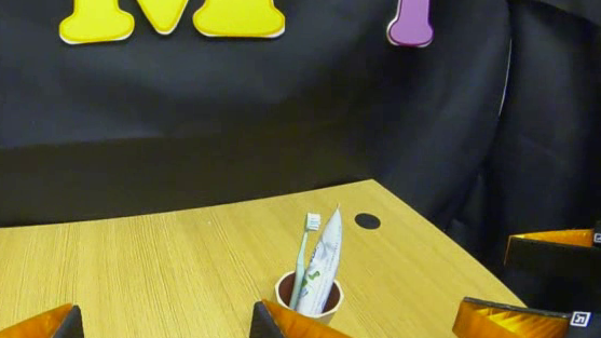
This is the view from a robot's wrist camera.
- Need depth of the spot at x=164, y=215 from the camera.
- 473 mm
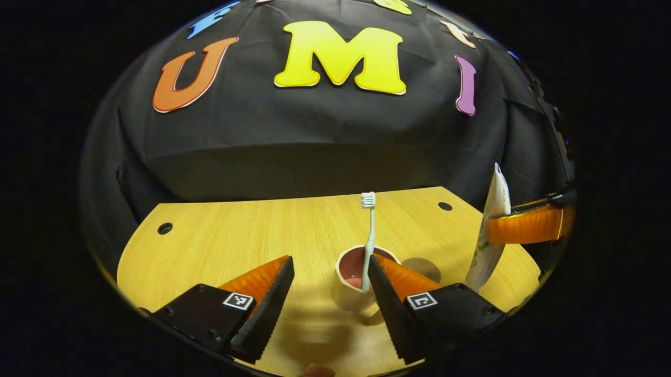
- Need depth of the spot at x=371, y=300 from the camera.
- 160 mm
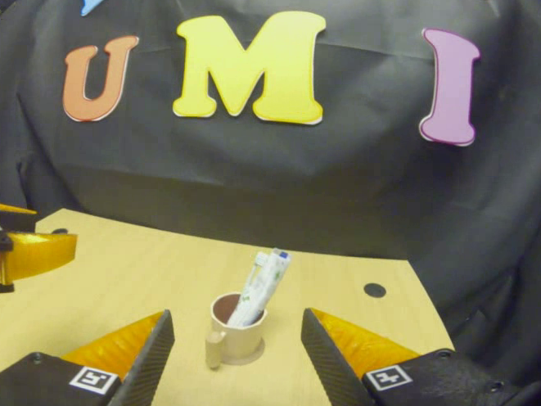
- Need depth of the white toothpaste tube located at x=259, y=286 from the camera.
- 295 mm
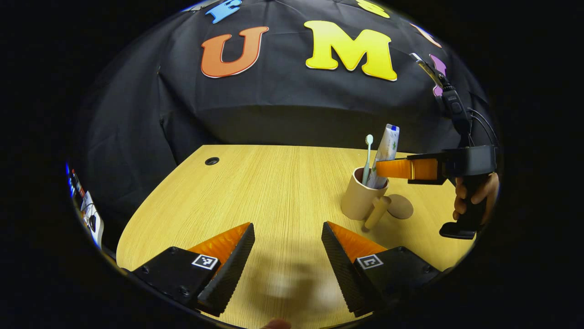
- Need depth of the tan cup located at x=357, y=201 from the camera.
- 232 mm
